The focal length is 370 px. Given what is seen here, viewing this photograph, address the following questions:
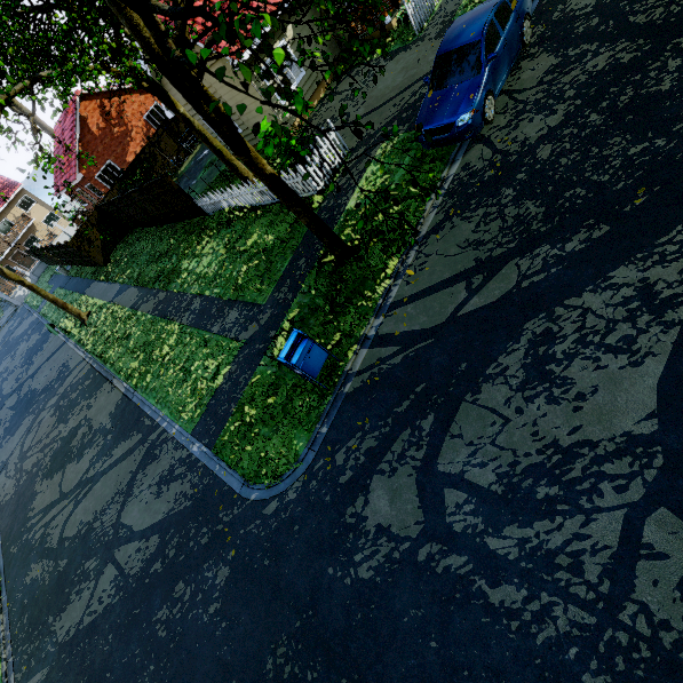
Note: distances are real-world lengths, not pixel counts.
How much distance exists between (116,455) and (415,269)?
10.6 m

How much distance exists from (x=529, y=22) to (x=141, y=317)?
16.6 metres

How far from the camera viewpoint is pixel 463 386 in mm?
5831

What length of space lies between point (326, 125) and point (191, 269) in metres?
7.84

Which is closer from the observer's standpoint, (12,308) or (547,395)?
(547,395)

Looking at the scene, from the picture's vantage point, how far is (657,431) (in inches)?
163

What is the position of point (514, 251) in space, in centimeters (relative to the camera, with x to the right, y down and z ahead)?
(312, -163, 656)

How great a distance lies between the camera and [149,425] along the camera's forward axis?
11.2 m

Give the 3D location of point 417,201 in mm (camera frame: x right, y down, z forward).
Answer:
(1854, -3409, 8962)

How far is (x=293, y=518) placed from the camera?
6469mm

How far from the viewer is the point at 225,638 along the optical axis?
6.07 meters

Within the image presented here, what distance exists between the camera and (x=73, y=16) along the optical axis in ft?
22.0

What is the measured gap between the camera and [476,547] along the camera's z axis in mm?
4620

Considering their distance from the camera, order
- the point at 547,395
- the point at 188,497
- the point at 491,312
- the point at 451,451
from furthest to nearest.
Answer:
the point at 188,497, the point at 491,312, the point at 451,451, the point at 547,395

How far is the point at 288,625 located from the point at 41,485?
13.1 m

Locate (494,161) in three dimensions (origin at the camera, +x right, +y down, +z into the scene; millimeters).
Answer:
(3378, -3947, 8044)

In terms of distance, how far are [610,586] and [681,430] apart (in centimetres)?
188

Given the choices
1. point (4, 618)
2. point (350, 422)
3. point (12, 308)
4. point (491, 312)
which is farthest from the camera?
point (12, 308)

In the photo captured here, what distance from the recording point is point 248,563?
21.5 feet

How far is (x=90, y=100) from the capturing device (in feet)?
98.5

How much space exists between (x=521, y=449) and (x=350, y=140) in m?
11.5

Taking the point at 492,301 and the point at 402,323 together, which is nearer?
the point at 492,301

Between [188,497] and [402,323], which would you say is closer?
[402,323]
